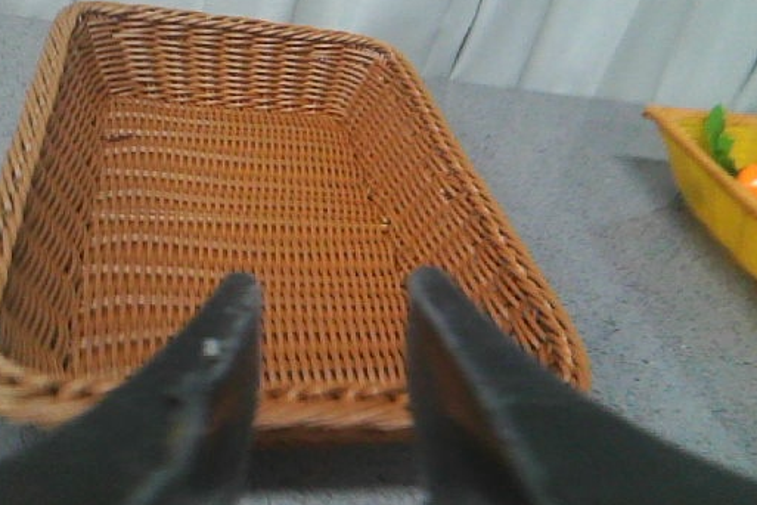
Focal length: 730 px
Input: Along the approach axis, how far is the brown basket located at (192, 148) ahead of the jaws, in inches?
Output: About 13.2in along the axis.
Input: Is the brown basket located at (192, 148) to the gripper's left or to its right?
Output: Left, that's it.
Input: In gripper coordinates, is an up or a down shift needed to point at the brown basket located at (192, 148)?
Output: Move down.
